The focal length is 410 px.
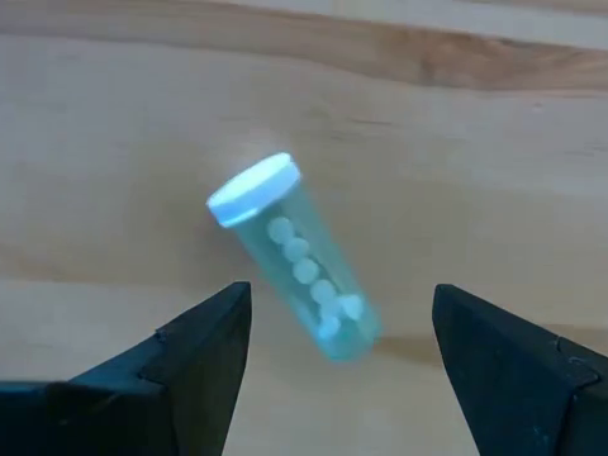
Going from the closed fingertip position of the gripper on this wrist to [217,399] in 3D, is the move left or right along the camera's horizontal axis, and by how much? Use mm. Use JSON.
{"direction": "left", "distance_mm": 29}

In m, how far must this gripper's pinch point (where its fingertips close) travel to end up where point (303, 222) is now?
0.030

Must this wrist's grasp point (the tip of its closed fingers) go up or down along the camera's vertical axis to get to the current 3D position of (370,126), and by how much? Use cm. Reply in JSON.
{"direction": "up", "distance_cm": 5.2}

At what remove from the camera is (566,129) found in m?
0.128

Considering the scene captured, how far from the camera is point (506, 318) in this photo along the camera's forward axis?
8.2cm

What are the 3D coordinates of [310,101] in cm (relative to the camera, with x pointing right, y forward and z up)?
(0.2, 12.4, 3.8)

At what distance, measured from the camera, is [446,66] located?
0.399 ft

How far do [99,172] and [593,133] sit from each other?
158 mm

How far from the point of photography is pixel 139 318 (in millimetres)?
147

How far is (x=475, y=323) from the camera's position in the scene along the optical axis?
0.083 metres

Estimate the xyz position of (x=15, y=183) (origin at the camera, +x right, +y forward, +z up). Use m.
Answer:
(-0.091, 0.131, 0.014)

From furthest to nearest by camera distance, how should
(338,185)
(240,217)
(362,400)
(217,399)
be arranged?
(362,400)
(338,185)
(240,217)
(217,399)

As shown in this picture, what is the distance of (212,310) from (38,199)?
3.39 inches

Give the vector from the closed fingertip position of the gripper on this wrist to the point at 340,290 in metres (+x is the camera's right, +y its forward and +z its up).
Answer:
(-0.001, 0.017, 0.001)

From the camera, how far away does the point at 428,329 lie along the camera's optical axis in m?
0.150

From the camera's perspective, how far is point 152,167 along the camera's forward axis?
130 mm

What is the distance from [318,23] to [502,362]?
0.100 meters

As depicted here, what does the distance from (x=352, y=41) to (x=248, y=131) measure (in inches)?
1.59

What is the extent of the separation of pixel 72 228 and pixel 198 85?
6.3 centimetres

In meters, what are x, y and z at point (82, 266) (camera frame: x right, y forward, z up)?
(-0.075, 0.141, -0.013)

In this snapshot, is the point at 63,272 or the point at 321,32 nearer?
the point at 321,32

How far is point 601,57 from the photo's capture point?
4.79 inches

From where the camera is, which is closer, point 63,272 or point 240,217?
point 240,217

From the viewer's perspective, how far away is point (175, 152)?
12.9 centimetres

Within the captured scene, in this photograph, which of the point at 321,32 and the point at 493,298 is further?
the point at 493,298

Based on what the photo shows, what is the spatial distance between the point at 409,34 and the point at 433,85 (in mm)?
16

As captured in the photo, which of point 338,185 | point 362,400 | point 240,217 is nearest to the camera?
point 240,217
